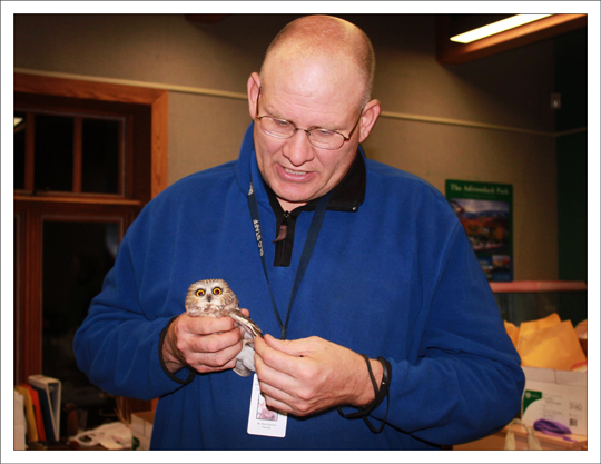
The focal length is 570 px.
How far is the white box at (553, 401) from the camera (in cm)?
247.1
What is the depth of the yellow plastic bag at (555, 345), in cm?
262.5
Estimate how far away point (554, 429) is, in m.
2.44
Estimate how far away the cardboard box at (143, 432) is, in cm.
314.1
